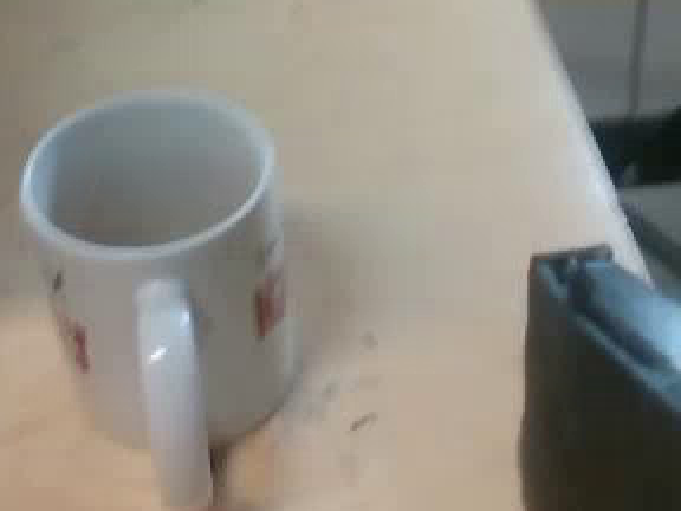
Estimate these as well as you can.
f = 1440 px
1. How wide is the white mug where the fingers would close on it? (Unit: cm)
7.2 cm
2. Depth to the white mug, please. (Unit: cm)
50.5 cm
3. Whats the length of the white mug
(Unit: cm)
13.5 cm
